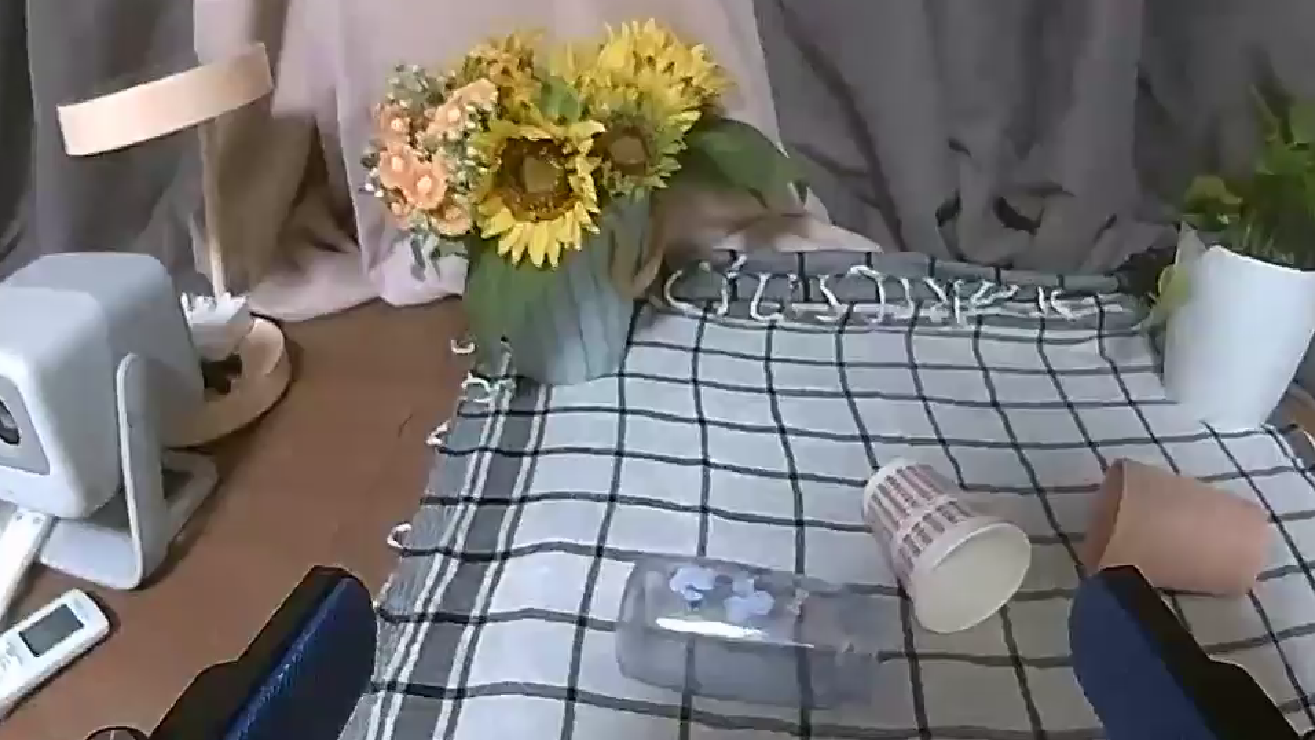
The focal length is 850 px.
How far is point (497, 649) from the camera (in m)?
0.430
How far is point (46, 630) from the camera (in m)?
0.378
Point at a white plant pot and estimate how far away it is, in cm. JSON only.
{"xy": [1240, 333], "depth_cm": 56.8}
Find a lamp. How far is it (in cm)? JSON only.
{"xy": [200, 96], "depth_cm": 48.8}
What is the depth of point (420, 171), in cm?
50.3
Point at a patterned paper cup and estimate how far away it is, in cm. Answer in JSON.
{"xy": [956, 556], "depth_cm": 42.1}
